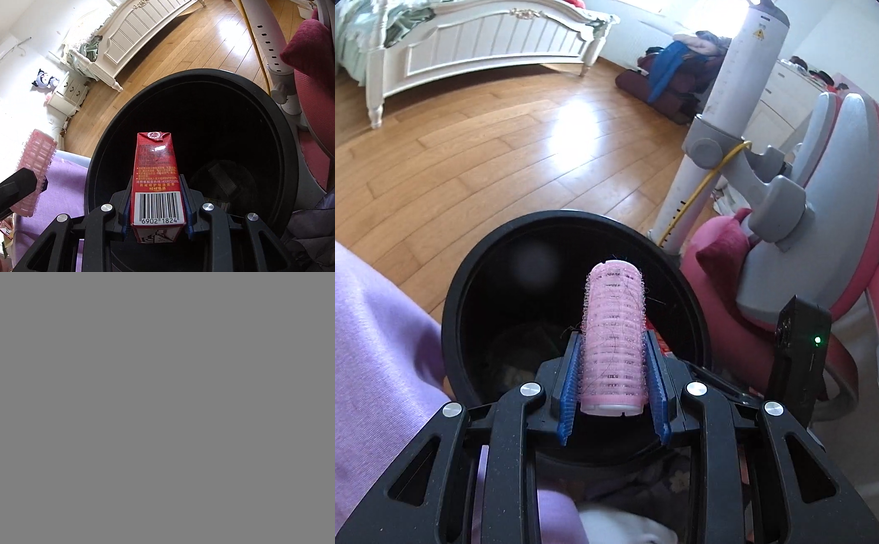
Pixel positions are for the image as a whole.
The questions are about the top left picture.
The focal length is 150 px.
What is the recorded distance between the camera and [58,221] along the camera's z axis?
5.6cm

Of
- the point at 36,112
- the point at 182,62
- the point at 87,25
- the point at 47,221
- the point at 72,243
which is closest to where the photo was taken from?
the point at 72,243

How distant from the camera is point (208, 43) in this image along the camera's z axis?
1.01 m

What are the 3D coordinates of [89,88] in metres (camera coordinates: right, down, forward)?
(-1.536, -0.972, 2.564)

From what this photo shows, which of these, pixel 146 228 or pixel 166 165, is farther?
pixel 166 165

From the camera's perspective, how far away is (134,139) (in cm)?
26.6

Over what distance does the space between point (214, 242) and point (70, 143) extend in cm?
230.5

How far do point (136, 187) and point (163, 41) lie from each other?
1.89 m

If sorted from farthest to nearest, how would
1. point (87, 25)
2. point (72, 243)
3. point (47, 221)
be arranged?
point (87, 25)
point (47, 221)
point (72, 243)

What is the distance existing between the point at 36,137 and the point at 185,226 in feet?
0.40

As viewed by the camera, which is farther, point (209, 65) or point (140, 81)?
point (140, 81)

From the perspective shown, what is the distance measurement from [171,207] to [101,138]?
0.659 feet

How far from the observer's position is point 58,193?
17.4 cm

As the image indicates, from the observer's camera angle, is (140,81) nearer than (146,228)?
No

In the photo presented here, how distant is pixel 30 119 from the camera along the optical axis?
5.433ft

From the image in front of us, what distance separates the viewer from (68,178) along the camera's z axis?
8.17 inches

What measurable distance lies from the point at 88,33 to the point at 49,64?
3.578 feet

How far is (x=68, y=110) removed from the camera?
2329mm

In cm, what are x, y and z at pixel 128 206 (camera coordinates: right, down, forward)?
(-2.4, 4.5, 8.4)

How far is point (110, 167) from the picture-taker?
0.802 ft

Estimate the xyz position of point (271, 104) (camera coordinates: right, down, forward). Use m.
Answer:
(0.094, -0.029, 0.109)

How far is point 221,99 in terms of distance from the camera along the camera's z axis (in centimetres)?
18.3

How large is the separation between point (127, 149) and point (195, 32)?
1497 millimetres
